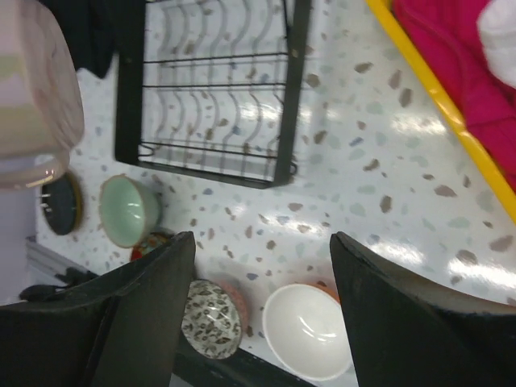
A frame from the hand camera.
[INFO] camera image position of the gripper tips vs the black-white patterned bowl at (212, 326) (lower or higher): Higher.
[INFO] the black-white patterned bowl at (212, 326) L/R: Left.
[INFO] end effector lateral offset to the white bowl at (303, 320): Right by 55 mm.
